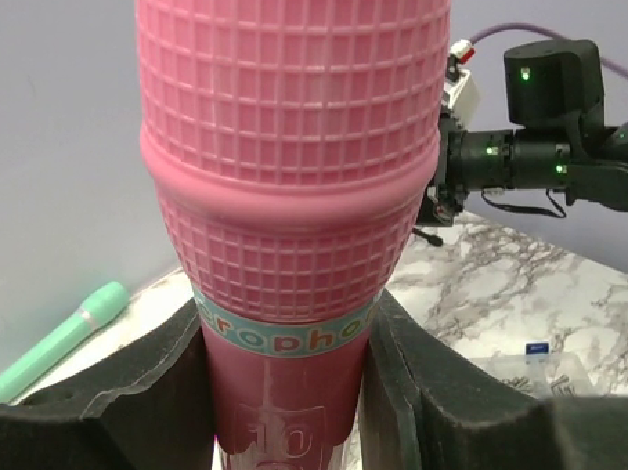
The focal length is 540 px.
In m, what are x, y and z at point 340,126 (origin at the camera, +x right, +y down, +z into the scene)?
(0.003, -0.013, 0.067)

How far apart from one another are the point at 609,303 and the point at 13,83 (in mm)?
777

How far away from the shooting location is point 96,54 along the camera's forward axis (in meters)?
0.634

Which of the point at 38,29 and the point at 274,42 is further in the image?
the point at 38,29

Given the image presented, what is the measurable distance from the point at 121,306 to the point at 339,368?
70.3cm

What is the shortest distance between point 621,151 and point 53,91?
0.579m

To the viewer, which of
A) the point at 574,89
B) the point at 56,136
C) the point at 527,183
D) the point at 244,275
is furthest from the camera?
the point at 56,136

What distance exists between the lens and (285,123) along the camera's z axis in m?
0.066

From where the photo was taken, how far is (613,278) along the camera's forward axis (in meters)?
0.759

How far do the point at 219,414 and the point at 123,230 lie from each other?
681mm

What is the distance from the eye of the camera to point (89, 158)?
0.676m

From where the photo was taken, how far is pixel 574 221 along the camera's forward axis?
82.8 centimetres

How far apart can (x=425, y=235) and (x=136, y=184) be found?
0.428 m

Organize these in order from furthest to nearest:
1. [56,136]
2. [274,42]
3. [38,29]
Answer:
1. [56,136]
2. [38,29]
3. [274,42]

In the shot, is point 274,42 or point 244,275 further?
point 244,275

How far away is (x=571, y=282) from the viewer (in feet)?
2.482

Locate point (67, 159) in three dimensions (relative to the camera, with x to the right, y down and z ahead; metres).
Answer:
(-0.299, -0.091, 0.656)

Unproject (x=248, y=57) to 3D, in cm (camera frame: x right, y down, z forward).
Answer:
(-0.8, -2.1, 6.2)

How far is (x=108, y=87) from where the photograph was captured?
0.661 metres

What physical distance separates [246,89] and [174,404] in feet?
0.178

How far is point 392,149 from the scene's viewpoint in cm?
7.2

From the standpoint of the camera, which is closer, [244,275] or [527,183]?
[244,275]

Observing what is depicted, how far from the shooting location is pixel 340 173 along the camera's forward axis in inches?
2.76
